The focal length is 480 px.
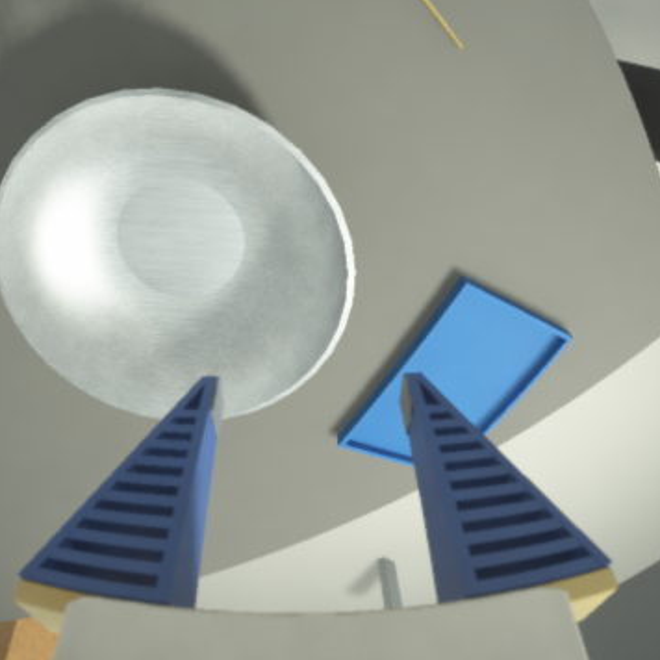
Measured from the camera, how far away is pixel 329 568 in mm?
2270

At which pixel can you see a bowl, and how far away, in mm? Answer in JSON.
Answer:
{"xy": [171, 253], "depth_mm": 269}

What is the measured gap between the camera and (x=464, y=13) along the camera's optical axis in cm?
20.5

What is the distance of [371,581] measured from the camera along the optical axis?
7.919 feet

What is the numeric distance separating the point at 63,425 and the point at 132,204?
0.216 metres

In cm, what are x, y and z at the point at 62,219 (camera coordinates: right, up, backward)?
(-15.1, 5.8, -23.7)

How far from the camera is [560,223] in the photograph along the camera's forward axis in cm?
28.3

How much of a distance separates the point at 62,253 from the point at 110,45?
12.1 centimetres

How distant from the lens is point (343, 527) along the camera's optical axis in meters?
2.026

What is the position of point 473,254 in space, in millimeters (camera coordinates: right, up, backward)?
(90, 45, -291)

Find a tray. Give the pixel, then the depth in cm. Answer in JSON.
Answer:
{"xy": [466, 364], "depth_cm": 34.0}

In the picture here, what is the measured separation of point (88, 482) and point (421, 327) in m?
0.333

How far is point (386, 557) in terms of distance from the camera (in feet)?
7.364

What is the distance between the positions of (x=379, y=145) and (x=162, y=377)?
19.0cm

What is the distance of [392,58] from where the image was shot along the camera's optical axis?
0.218m

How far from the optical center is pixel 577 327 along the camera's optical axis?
33.6cm
